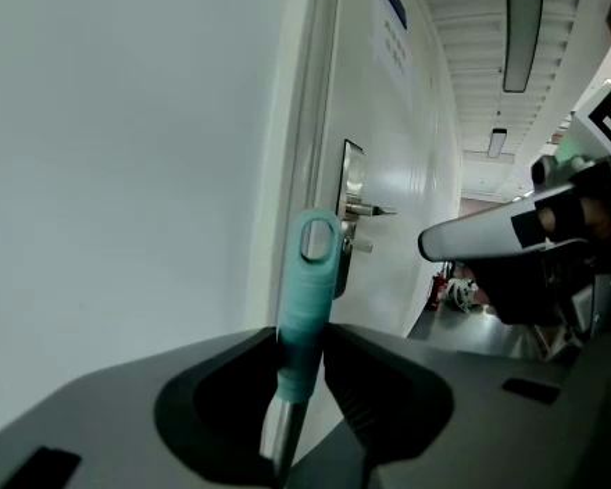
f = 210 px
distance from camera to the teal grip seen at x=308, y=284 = 4 inches
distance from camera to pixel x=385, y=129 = 19 inches
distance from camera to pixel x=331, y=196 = 15 inches
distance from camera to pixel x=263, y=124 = 9 inches
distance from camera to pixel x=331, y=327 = 4 inches
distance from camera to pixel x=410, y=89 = 23 inches
